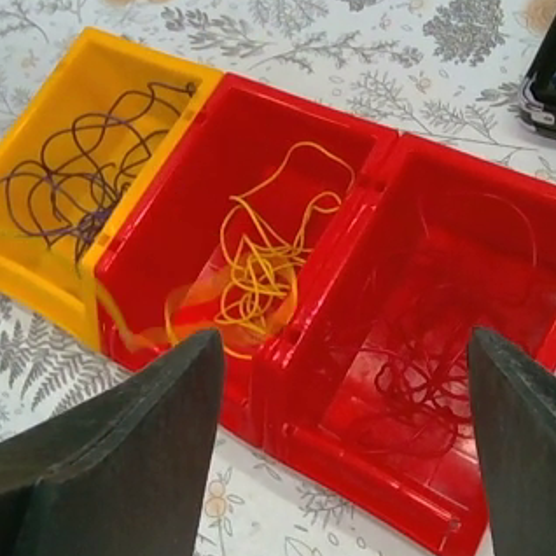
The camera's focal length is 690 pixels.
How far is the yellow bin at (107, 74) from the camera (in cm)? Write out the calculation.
True size ≈ 18.0 cm
Edge pixels: (17, 301), (132, 44)
Size in the image = √((132 − 17)² + (301 − 44)²) = 282 px
Depth = focal length × true size ÷ size in the image = 690 × 18.0 ÷ 282 = 44.0 cm
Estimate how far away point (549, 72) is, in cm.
41.2
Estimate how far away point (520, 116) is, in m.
0.419
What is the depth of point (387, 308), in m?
0.406
